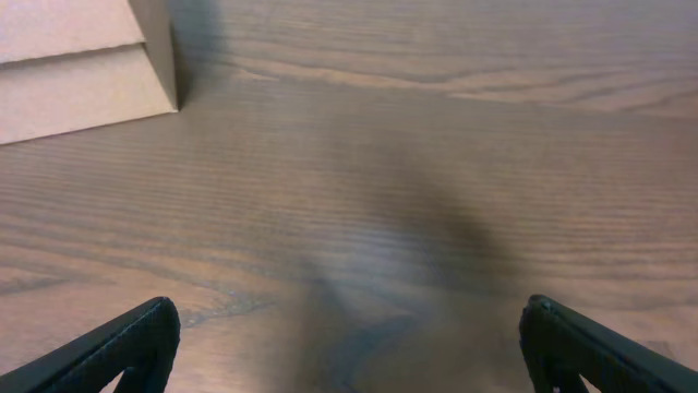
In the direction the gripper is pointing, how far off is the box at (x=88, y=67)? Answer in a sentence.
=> The remaining forward travel before the fingers are even with the box at (x=88, y=67) is 0.161 m.
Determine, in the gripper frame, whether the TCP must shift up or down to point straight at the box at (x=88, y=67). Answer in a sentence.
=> In the end effector's frame, the vertical direction toward the box at (x=88, y=67) is up.
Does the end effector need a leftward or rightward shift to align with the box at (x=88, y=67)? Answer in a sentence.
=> With respect to the fingers, the box at (x=88, y=67) is located on the left.
